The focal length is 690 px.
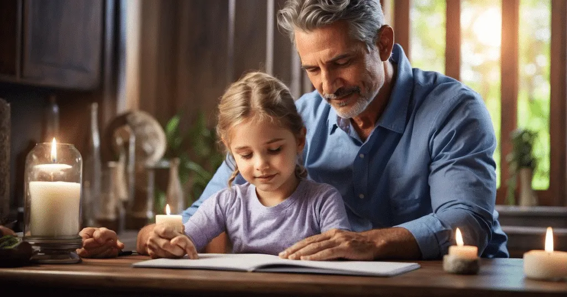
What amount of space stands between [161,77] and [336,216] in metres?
2.76

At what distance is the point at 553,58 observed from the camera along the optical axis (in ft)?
14.0

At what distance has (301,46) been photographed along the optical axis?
200 centimetres

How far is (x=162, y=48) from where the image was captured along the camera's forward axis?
4246mm

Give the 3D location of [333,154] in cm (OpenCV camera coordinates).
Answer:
(15, 2, 213)

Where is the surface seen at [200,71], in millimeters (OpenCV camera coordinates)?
(-509, -472, 4230)

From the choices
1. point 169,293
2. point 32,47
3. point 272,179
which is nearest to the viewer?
point 169,293

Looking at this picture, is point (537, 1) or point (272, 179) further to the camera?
point (537, 1)

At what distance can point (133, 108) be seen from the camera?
13.9 ft

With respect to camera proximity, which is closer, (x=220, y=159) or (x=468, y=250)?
(x=468, y=250)

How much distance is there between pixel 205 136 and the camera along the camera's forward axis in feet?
13.3

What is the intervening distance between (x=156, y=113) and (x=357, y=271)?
3.24 m

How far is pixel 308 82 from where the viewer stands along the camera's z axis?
4.09 metres

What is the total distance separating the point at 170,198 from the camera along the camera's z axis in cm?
365

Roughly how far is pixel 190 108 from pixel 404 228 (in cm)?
281

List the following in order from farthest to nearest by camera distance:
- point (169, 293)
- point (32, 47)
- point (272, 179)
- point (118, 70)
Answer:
point (118, 70) → point (32, 47) → point (272, 179) → point (169, 293)

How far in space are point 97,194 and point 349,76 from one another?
6.18ft

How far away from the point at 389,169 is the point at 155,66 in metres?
2.52

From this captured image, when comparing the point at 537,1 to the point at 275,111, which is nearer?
the point at 275,111

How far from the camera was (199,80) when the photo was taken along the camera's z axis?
4234 mm

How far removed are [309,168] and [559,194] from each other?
2.68 m

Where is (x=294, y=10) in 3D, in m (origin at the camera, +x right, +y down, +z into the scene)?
(0.03, -0.40, 2.00)

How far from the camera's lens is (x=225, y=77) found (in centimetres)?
420
